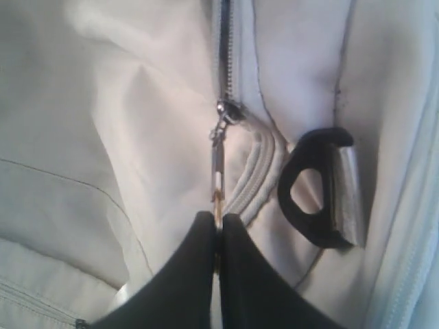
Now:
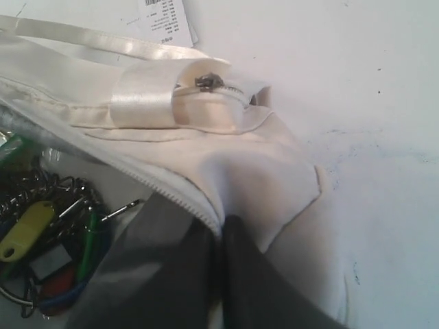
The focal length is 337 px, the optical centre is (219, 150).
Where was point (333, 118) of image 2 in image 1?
out of view
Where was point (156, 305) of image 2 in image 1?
on the gripper
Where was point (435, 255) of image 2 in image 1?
out of view
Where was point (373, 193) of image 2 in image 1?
out of view
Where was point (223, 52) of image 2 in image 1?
out of view
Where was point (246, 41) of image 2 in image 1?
out of view
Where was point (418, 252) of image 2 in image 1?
out of view
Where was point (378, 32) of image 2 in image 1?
out of view
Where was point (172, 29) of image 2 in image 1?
out of view
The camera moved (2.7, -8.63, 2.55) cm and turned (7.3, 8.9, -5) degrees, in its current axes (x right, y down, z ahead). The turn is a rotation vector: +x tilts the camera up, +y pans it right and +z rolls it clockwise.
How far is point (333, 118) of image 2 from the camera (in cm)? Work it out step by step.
Match in image 1: out of view, so can't triangulate
Depth ≈ 30.4 cm
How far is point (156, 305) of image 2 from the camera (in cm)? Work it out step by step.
Match in image 1: it moves with the camera, so can't triangulate
Depth ≈ 6.5 cm
